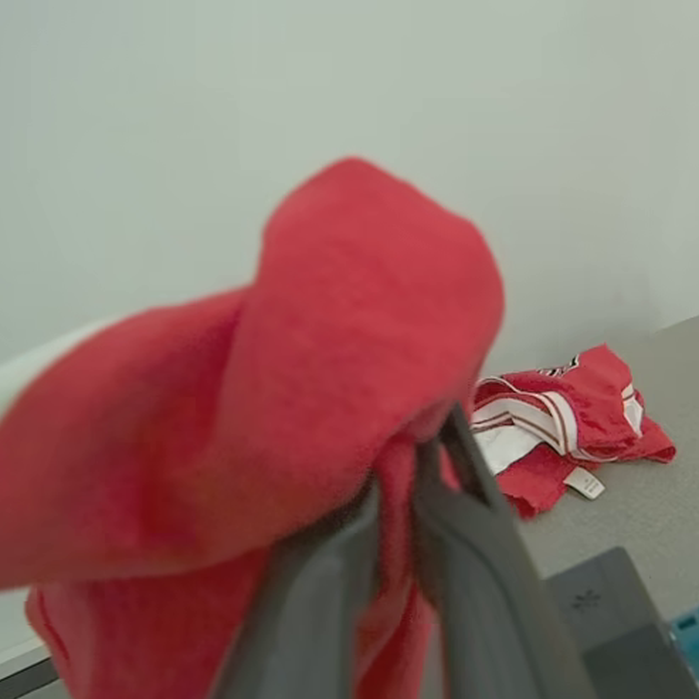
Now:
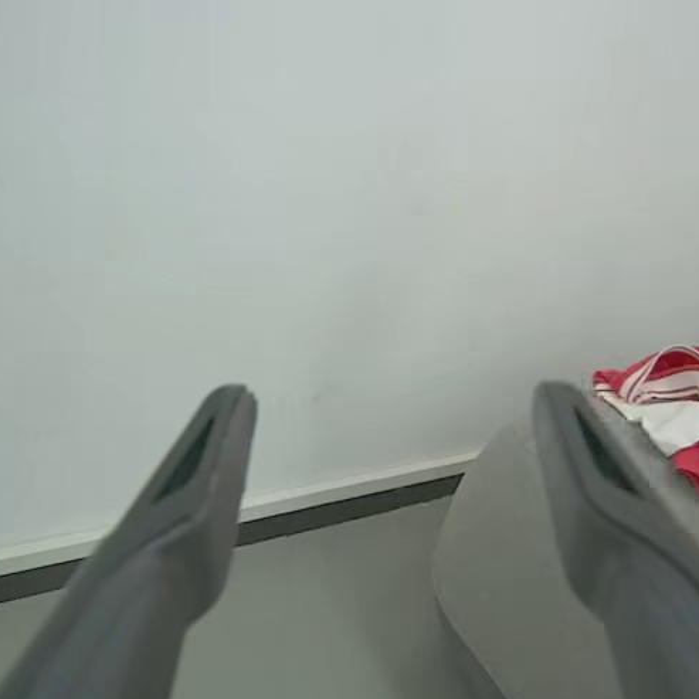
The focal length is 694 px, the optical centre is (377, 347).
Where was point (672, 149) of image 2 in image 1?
[473, 188]
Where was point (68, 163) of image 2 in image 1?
out of view
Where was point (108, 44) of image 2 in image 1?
out of view
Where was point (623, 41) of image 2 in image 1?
[401, 108]
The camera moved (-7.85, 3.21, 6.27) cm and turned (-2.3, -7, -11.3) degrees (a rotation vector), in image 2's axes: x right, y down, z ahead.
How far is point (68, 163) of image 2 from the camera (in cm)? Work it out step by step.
Same point in image 1: out of view, so can't triangulate
Estimated depth ≈ 53.3 cm
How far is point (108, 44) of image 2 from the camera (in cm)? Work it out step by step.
Same point in image 1: out of view, so can't triangulate
Estimated depth ≈ 50.6 cm
